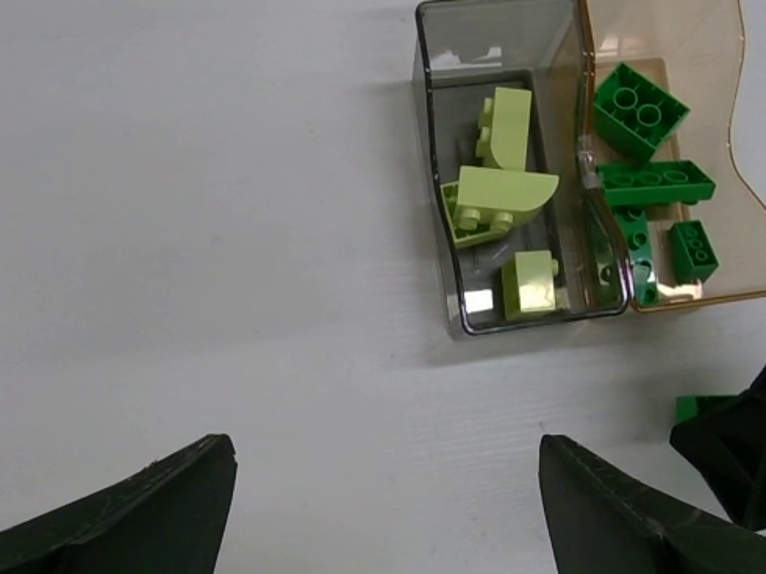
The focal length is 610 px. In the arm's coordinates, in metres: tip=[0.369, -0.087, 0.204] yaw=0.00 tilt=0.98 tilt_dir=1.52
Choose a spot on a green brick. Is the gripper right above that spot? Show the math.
Green brick: pixel (640, 114)
Going straight down, the gripper lands at: (371, 442)
Offset right in the picture ≈ 0.149 m
Offset up in the picture ≈ 0.178 m
Picture right, in the arm's axes = (cos(yaw), sin(yaw)) = (cos(0.00), sin(0.00)) = (1.000, 0.000)
Picture up, in the arm's axes = (-sin(yaw), cos(yaw)) = (0.000, 1.000)
Move = offset right * picture right + offset up * picture up = 0.149 * (1.000, 0.000) + 0.178 * (0.000, 1.000) = (0.149, 0.178) m
Goal = tip + move = (0.369, -0.087) + (0.149, 0.178) = (0.518, 0.091) m
Length of the move = sqrt(0.149^2 + 0.178^2) = 0.232 m
Lined up (within 0.02 m)? 0.232 >= 0.02, so no
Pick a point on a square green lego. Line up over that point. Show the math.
Square green lego: pixel (529, 271)
Going straight down, the gripper lands at: (371, 442)
Offset right in the picture ≈ 0.081 m
Offset up in the picture ≈ 0.087 m
Picture right, in the arm's axes = (cos(yaw), sin(yaw)) = (cos(0.00), sin(0.00)) = (1.000, 0.000)
Picture up, in the arm's axes = (-sin(yaw), cos(yaw)) = (0.000, 1.000)
Move = offset right * picture right + offset up * picture up = 0.081 * (1.000, 0.000) + 0.087 * (0.000, 1.000) = (0.081, 0.087) m
Goal = tip + move = (0.369, -0.087) + (0.081, 0.087) = (0.450, 0.000) m
Length of the move = sqrt(0.081^2 + 0.087^2) = 0.119 m
Lined up already (within 0.02 m)? 0.119 >= 0.02, so no
